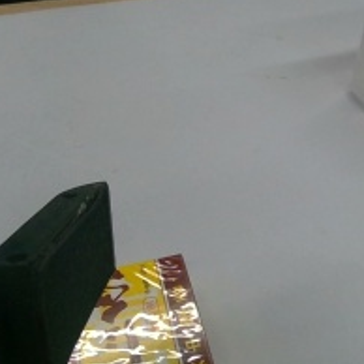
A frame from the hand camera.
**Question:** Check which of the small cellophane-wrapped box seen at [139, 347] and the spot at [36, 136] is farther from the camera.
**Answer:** the spot at [36, 136]

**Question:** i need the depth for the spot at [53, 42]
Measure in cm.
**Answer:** 36.2 centimeters

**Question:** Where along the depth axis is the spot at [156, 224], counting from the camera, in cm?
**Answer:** 22.8 centimeters

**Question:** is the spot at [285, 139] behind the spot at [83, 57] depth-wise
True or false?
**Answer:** false

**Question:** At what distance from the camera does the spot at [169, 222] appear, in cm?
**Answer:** 22.9 centimeters

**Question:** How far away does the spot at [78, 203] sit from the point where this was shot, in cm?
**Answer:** 8.8 centimeters

